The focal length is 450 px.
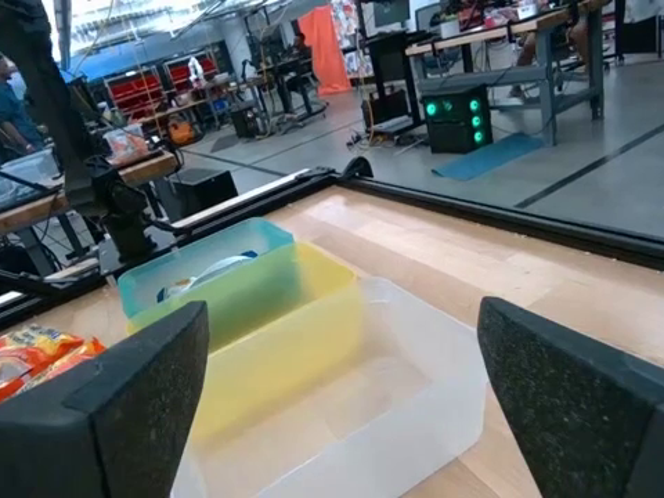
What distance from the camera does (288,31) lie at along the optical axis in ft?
15.82

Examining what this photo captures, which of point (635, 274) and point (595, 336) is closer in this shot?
point (595, 336)

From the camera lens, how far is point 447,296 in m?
0.42

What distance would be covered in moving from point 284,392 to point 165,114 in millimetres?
4820

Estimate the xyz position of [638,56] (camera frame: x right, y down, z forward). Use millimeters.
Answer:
(2980, -1884, 4549)

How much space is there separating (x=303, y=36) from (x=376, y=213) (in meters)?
4.73

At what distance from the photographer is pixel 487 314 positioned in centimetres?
10.6

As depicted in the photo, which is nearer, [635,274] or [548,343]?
[548,343]

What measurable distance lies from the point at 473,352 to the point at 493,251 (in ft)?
0.75

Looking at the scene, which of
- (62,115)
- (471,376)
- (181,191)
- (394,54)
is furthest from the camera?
(394,54)

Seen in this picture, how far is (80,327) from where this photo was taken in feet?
1.86

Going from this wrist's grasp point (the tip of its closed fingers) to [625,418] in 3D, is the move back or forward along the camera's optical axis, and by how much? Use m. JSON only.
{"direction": "back", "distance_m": 0.041}

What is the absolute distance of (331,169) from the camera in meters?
0.86

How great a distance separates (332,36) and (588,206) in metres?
3.37

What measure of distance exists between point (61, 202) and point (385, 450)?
6.471ft

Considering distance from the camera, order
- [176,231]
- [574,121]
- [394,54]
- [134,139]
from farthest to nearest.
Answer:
[394,54]
[574,121]
[134,139]
[176,231]

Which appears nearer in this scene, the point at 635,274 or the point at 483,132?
the point at 635,274

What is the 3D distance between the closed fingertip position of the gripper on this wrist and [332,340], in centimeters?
25.2

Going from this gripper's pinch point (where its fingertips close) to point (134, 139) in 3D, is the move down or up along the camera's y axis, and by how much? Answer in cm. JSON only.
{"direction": "up", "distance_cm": 59.7}

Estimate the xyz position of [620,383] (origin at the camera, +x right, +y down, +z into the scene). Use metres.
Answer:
(0.043, 0.020, 0.069)

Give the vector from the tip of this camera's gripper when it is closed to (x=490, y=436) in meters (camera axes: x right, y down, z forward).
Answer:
(0.092, 0.094, 0.166)

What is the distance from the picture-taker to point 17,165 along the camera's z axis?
2.10 m

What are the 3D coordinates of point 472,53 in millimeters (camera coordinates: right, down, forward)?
(1325, -1860, 4336)

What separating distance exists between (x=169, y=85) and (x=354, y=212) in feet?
14.95

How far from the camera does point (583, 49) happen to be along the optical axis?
3544 millimetres

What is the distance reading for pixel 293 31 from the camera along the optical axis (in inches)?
189.82

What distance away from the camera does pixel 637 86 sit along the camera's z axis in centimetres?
408.3
